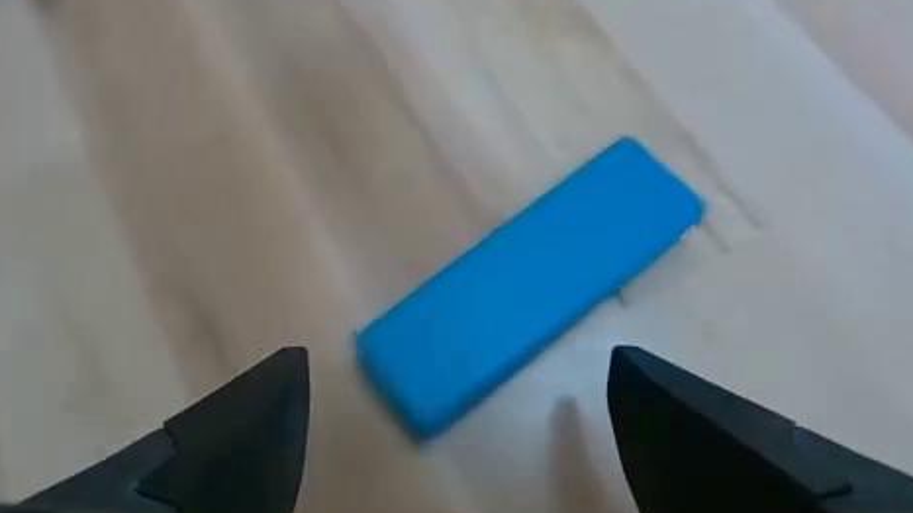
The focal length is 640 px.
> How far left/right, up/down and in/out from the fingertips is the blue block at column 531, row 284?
It needs 0.016 meters right, 0.008 meters up and 0.023 meters forward.
